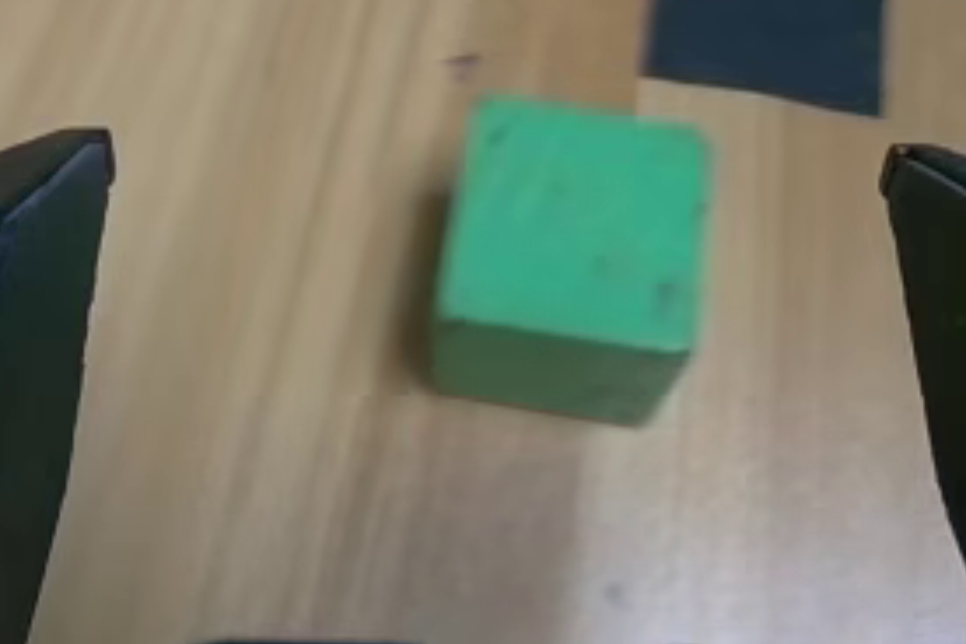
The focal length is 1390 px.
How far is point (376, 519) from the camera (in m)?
0.216
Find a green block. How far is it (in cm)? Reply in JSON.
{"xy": [568, 309], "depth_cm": 19.6}
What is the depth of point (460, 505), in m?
0.218
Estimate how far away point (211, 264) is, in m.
0.236
